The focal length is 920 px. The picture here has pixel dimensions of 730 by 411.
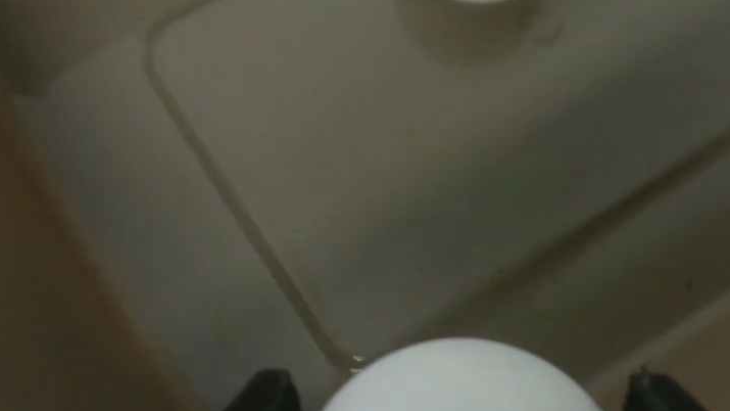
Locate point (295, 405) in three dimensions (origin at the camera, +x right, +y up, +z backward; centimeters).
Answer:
(-0.8, -2.4, -11.2)

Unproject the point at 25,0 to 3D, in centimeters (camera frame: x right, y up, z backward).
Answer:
(-8.4, 5.1, -23.8)

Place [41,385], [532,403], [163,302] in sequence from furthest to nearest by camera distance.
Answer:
1. [163,302]
2. [41,385]
3. [532,403]

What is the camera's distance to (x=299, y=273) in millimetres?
217

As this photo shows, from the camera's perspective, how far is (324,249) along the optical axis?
218mm

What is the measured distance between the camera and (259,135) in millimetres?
227

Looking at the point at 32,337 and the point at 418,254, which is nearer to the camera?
the point at 32,337

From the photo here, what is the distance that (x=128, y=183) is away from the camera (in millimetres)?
224

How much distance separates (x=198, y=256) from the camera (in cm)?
21.9

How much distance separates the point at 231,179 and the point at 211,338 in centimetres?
3.8

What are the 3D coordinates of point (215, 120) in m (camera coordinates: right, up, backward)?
(-0.036, 0.021, -0.228)

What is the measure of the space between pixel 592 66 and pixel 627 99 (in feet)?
0.040

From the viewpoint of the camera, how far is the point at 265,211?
0.222 meters

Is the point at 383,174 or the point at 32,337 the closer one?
the point at 32,337

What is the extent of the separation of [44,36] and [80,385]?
9.8 centimetres

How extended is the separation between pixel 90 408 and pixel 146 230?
0.055 metres

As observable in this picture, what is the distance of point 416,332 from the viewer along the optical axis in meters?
0.212

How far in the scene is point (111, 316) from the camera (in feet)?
0.688

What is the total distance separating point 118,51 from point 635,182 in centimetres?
13.1

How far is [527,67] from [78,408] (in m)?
0.130

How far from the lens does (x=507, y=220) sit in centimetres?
21.8

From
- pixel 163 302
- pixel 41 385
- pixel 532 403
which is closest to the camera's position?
pixel 532 403
